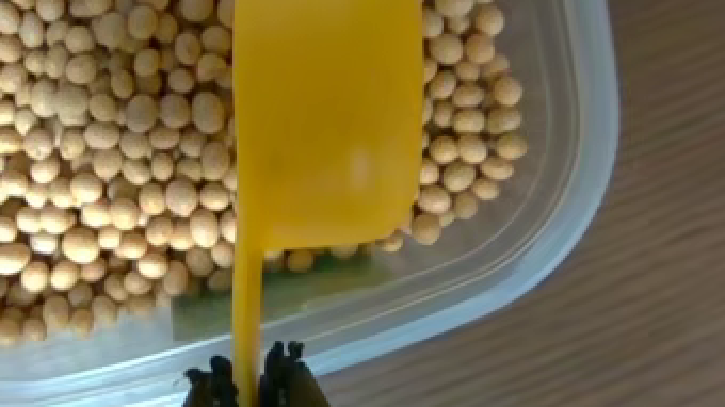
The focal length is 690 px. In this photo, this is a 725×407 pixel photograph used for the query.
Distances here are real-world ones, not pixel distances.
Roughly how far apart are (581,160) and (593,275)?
0.102 meters

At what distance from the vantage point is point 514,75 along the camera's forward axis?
0.155 meters

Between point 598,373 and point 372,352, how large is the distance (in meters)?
0.128

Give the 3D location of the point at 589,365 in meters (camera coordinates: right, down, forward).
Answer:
(0.071, 0.052, 0.243)

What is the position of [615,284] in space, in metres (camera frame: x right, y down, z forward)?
(0.078, 0.025, 0.240)

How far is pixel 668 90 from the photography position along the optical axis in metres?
0.232

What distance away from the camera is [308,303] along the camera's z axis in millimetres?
147

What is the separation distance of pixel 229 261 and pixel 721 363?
7.25 inches

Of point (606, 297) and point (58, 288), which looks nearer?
point (58, 288)

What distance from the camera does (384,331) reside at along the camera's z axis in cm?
14.1

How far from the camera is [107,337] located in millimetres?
142

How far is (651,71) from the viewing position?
0.752 ft

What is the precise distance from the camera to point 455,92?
15.8cm

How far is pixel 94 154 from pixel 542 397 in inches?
6.66

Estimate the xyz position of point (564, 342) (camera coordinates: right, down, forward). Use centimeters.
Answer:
(6.3, 4.4, 23.9)

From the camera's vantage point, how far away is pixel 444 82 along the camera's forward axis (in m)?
0.156

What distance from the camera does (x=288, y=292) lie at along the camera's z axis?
0.149 m

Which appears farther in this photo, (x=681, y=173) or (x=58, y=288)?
(x=681, y=173)

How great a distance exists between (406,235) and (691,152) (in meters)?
0.123

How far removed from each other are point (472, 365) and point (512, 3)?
0.407 ft
